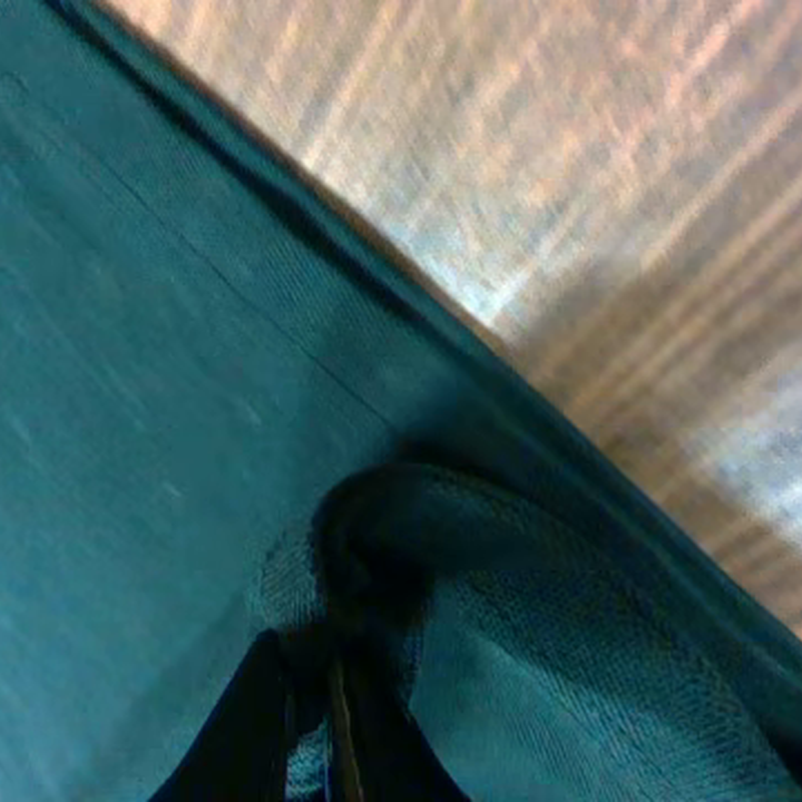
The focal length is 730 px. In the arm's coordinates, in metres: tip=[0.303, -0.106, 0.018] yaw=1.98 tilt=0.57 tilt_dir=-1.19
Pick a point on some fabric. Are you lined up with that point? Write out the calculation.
Fabric: at (59, 353)
Going straight down, the gripper lands at: (381, 579)
Gap right in the image: about -0.080 m
Gap up in the image: about 0.018 m
Image right, in the arm's axes = (cos(yaw), sin(yaw)) = (cos(1.98), sin(1.98)) = (-0.398, 0.917)
Image up, in the arm's axes = (-sin(yaw), cos(yaw)) = (-0.917, -0.398)
Move = gap right * image right + gap up * image up = -0.080 * (-0.398, 0.917) + 0.018 * (-0.917, -0.398) = (0.015, -0.081) m
New position = tip + move = (0.303, -0.106) + (0.015, -0.081) = (0.318, -0.187) m
Length of the move = sqrt(0.015^2 + (-0.081)^2) = 0.082 m
Lined up (within 0.02 m)? 0.082 >= 0.02, so no
